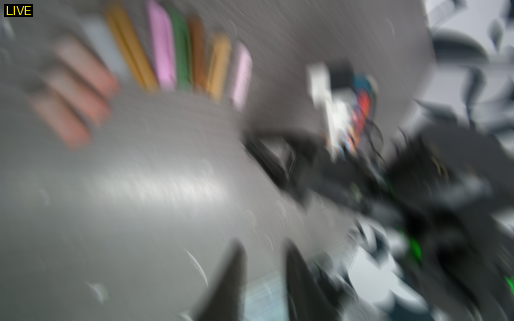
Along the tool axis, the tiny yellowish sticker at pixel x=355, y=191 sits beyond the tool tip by 3.5 inches.
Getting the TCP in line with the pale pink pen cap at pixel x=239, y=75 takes 1.0 inches to the left and 2.8 inches up.
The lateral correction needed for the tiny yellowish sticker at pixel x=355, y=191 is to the right.
